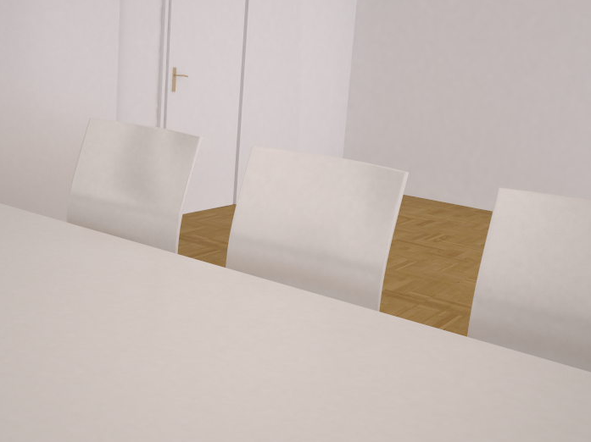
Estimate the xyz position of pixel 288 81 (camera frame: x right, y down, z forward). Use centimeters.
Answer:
(-5, -113, 606)

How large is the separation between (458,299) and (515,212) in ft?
7.48

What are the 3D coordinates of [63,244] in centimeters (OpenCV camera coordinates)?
(-52, 5, 171)

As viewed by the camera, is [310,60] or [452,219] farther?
[310,60]

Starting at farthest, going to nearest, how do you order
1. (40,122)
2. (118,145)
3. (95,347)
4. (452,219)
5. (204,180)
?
(452,219)
(204,180)
(40,122)
(118,145)
(95,347)

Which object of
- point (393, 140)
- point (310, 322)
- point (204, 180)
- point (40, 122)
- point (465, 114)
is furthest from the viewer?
point (393, 140)

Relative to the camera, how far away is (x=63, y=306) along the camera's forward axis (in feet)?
4.35

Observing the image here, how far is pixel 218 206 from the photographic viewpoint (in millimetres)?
5591

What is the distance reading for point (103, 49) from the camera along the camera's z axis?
13.9 feet

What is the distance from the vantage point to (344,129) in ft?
22.8

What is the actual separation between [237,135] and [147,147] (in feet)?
11.0

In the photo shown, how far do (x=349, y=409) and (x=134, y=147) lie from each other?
1.50 metres

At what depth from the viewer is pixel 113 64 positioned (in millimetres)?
4327

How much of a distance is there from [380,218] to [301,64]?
4524 mm

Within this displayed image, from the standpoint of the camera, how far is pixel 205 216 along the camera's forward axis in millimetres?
5279

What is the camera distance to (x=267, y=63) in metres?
5.79

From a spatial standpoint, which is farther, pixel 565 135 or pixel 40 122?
pixel 565 135

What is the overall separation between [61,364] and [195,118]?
4212 mm

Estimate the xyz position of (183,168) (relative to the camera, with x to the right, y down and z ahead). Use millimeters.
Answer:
(-324, -154, 2184)

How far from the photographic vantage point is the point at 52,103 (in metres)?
4.04

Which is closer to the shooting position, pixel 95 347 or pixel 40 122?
pixel 95 347

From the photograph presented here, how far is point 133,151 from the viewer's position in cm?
233

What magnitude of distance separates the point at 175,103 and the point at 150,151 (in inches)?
110
